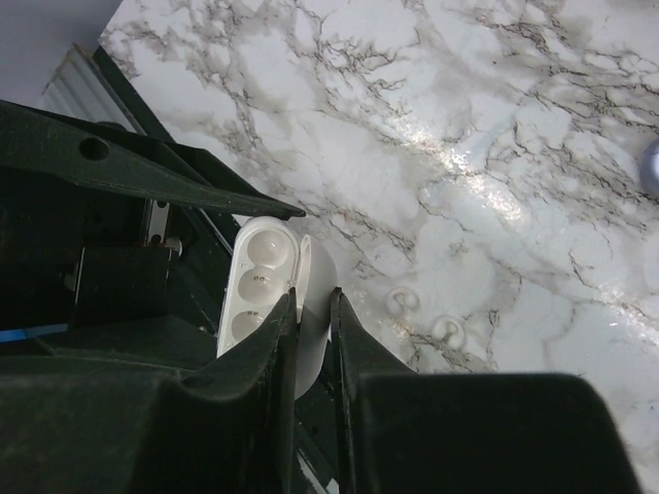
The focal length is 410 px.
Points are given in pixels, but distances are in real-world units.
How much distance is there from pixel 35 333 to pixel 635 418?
364mm

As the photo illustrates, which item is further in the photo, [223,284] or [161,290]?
[223,284]

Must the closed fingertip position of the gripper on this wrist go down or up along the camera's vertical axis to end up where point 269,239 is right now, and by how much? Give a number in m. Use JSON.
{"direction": "up", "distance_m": 0.023}

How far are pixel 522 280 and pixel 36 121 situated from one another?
0.31 metres

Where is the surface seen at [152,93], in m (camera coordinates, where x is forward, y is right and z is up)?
(0.509, -0.228, 0.198)

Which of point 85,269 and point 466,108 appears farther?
point 466,108

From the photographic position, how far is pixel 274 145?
423 mm

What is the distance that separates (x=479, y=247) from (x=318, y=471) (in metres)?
0.25

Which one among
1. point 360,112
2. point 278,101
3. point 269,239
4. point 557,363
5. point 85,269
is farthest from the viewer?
point 278,101

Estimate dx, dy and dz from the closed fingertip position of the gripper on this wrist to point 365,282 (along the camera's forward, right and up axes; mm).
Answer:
(218, 36, -11)

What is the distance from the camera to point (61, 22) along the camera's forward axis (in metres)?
0.56

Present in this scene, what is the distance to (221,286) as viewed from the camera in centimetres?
43.4

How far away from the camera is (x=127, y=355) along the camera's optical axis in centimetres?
16.5

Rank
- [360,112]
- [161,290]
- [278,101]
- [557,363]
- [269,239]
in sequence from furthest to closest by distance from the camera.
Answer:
[278,101]
[360,112]
[557,363]
[161,290]
[269,239]

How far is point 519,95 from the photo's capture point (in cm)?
32.6

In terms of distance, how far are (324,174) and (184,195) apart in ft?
0.82

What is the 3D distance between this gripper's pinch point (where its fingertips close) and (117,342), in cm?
9.2

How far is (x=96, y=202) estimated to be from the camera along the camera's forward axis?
18.2 cm

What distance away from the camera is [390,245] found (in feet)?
1.18

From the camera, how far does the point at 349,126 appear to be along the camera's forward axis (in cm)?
38.8

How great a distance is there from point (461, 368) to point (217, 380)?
0.954 feet

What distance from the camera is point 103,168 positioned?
5.78 inches

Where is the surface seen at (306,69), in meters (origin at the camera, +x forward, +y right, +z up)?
(0.415, -0.027, 0.185)

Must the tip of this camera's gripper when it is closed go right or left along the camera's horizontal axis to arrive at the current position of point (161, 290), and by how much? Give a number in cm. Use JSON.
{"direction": "left", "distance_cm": 8.3}

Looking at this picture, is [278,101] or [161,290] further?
[278,101]

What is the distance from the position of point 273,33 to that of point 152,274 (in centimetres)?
34.2

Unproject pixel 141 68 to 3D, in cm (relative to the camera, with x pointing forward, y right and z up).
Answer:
(52.3, -24.9, 23.6)
